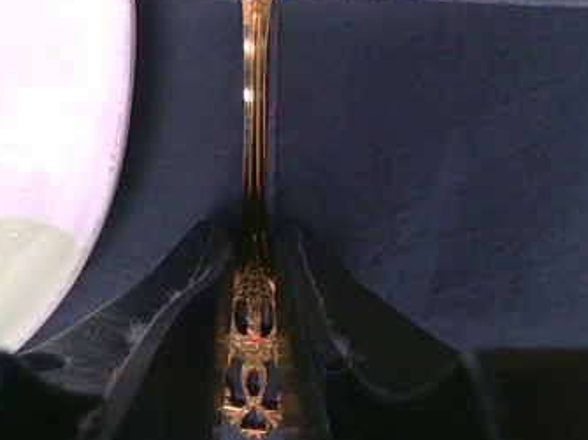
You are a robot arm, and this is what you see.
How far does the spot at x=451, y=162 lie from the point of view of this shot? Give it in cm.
14.0 cm.
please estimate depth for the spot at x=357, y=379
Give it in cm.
6.7 cm.
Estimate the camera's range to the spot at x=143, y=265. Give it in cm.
15.3 cm.
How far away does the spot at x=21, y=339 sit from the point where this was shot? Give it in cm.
15.2 cm.
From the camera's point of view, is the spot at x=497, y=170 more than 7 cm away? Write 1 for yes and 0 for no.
1
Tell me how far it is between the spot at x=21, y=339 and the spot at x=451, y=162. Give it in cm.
10.0 cm.
